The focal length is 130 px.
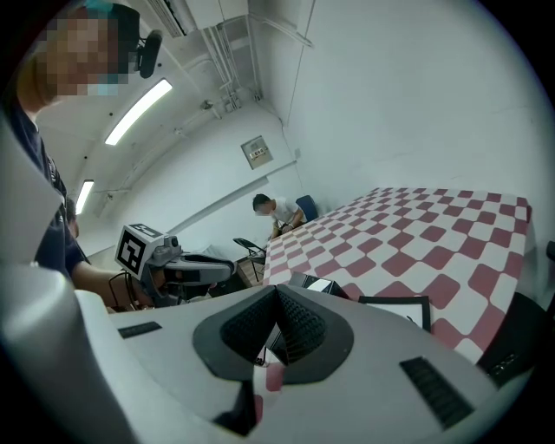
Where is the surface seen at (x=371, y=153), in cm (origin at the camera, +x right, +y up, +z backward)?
(71.2, 50.5, -80.0)

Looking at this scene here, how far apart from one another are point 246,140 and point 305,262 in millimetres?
2726

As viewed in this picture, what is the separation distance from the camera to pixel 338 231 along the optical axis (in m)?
0.62

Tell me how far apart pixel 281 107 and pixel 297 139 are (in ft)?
2.14

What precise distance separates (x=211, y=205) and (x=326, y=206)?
7.834ft

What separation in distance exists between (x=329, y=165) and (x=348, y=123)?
26.81 inches

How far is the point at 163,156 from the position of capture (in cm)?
235.8

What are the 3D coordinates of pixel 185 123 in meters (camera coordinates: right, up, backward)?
(-1.857, 1.960, -1.948)

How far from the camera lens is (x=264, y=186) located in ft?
8.70

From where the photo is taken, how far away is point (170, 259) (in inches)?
7.03

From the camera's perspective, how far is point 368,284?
278 mm

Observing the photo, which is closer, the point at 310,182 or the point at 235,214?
the point at 310,182

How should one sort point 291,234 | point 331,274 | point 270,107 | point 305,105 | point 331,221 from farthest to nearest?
point 270,107
point 305,105
point 291,234
point 331,221
point 331,274

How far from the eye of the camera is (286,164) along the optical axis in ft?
8.27

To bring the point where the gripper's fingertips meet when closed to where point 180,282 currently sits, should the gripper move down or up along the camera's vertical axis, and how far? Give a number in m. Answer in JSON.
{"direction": "down", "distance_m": 0.048}

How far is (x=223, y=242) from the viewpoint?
2.84 metres

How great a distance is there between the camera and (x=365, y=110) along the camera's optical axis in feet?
2.03

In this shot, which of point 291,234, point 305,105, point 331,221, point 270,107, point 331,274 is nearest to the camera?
point 331,274

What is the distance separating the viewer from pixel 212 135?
92.51 inches

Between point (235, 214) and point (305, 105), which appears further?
point (235, 214)

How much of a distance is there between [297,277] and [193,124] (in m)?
3.38

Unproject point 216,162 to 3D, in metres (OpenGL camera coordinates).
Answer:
(-1.276, 1.218, -2.466)

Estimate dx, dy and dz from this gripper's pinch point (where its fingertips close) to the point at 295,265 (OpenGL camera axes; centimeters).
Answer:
(8.3, -13.7, -42.5)

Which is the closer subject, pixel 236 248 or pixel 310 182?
pixel 310 182

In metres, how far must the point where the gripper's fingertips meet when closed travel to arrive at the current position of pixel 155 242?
0.21

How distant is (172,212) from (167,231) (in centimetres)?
52.1

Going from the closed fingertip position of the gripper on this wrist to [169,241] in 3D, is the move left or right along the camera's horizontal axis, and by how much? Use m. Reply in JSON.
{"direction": "left", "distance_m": 0.191}
